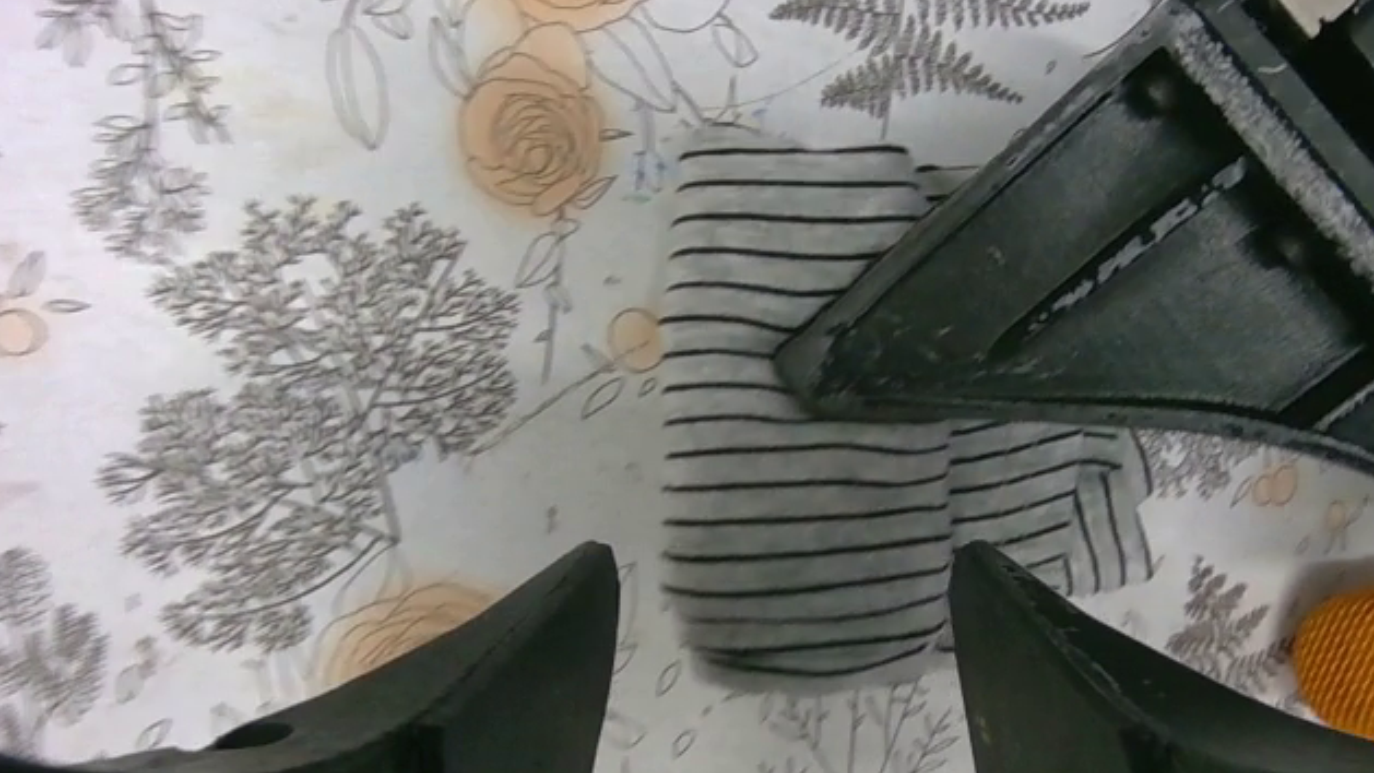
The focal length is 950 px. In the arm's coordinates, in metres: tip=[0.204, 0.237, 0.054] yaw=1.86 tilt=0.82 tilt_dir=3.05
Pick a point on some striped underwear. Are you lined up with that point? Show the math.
Striped underwear: at (826, 512)
Going straight down, the gripper lands at: (709, 518)
Gap right in the image ≈ 0.021 m
Gap up in the image ≈ 0.001 m
Image right, in the arm's axes = (cos(yaw), sin(yaw)) = (cos(1.86), sin(1.86)) = (-0.285, 0.958)
Image up, in the arm's axes = (-sin(yaw), cos(yaw)) = (-0.958, -0.285)
Move = gap right × image right + gap up × image up = 0.021 × (-0.285, 0.958) + 0.001 × (-0.958, -0.285) = (-0.007, 0.020) m
Goal = tip + move = (0.204, 0.237) + (-0.007, 0.020) = (0.197, 0.257) m
Length of the move = √((-0.007)² + 0.020²) = 0.021 m
Lined up (within 0.02 m)? 0.021 ≥ 0.02, so no
